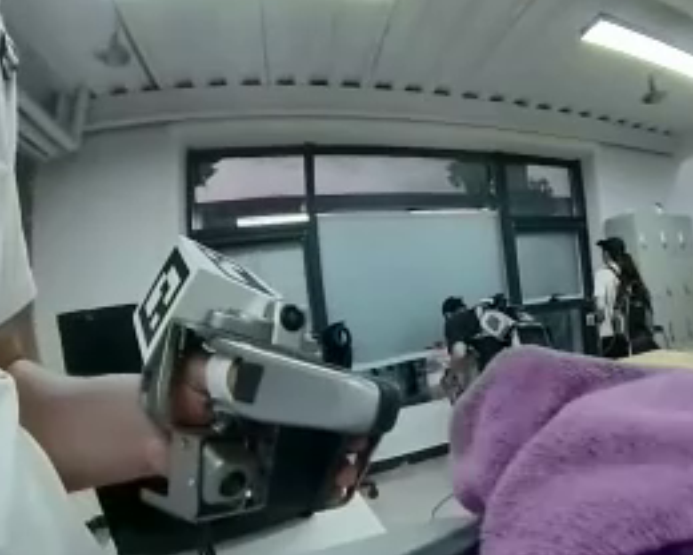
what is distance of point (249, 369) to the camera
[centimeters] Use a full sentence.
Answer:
From the viewpoint of this photo, point (249, 369) is 20.4 cm away.
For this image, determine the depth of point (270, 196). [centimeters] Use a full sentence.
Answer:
Point (270, 196) appears at a camera distance of 342.0 cm.
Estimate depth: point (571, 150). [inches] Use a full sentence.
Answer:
The camera is separated from point (571, 150) by 134.6 in.
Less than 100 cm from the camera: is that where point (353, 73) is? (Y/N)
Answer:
N.
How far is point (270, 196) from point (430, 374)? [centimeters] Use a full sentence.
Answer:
The distance separating point (270, 196) and point (430, 374) is roughly 190.6 cm.
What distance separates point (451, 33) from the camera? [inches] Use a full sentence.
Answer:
In this image, the depth of point (451, 33) is roughly 93.7 in.
